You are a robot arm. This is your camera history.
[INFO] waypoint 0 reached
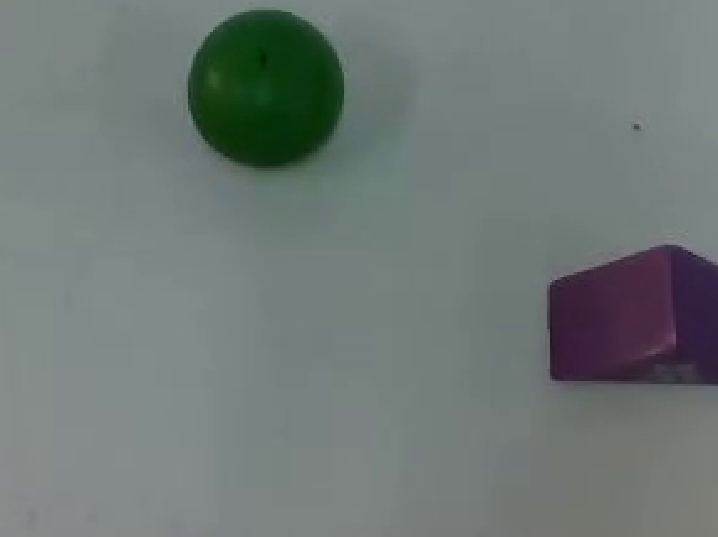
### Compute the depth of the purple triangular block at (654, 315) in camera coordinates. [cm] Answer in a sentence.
The distance from the camera to the purple triangular block at (654, 315) is 38.9 centimetres.

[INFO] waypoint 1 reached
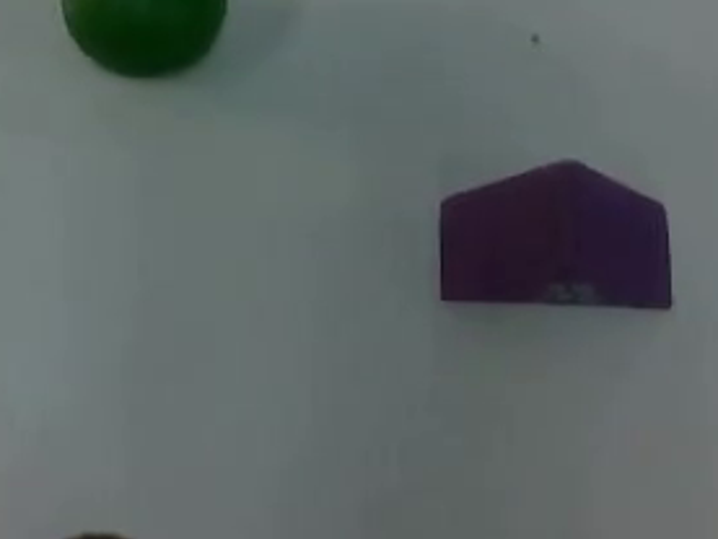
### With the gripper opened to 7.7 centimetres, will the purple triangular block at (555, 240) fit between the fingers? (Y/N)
Y

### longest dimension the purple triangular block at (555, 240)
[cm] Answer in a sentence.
In the real world, the longest dimension of the purple triangular block at (555, 240) is about 5.8 centimetres.

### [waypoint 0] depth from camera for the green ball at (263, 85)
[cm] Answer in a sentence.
The distance between the lens and the green ball at (263, 85) is 41.4 centimetres.

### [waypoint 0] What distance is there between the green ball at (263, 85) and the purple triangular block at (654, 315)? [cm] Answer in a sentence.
The actual distance between the green ball at (263, 85) and the purple triangular block at (654, 315) is close to 12.2 centimetres.

